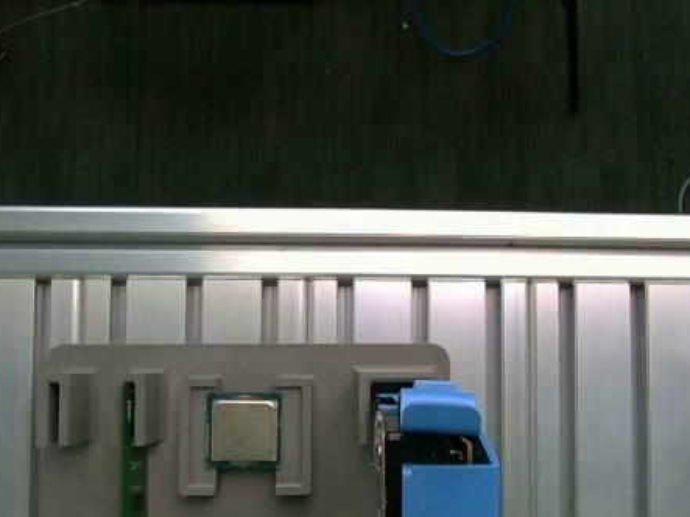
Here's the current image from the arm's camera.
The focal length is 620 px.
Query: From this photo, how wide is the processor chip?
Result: 3.4 cm.
